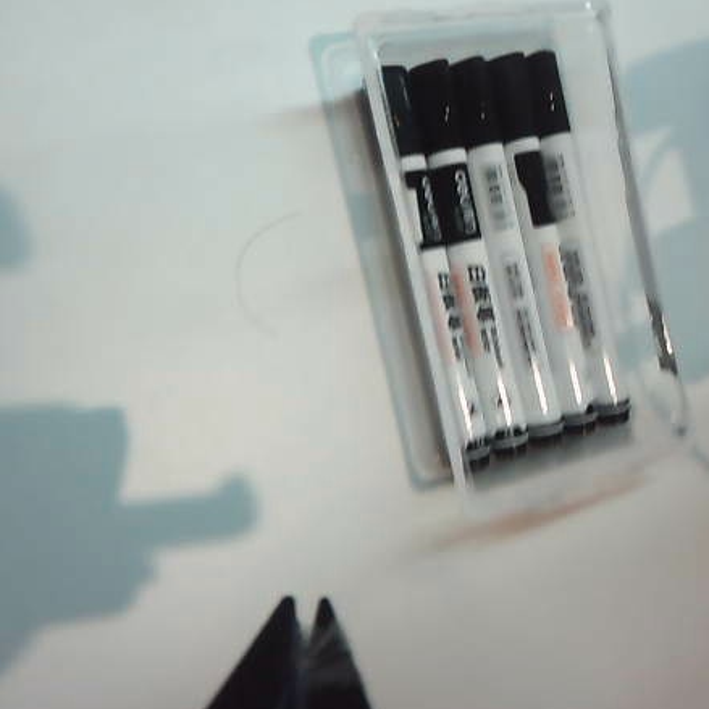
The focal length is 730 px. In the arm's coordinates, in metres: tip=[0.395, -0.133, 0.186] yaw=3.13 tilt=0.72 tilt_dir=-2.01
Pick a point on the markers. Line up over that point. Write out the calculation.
Markers: pixel (499, 252)
Where the gripper would land: (181, 509)
Gap right in the image ≈ 0.102 m
Gap up in the image ≈ 0.090 m
Image right, in the arm's axes = (cos(yaw), sin(yaw)) = (cos(3.13), sin(3.13)) = (-1.000, 0.012)
Image up, in the arm's axes = (-sin(yaw), cos(yaw)) = (-0.012, -1.000)
Move = gap right · image right + gap up · image up = 0.102 · (-1.000, 0.012) + 0.090 · (-0.012, -1.000) = (-0.103, -0.089) m
Target = tip + move = (0.395, -0.133) + (-0.103, -0.089) = (0.292, -0.222) m
Length of the move = √((-0.103)² + (-0.089)²) = 0.136 m
Lined up before the move (within 0.02 m)? 0.136 ≥ 0.02, so no
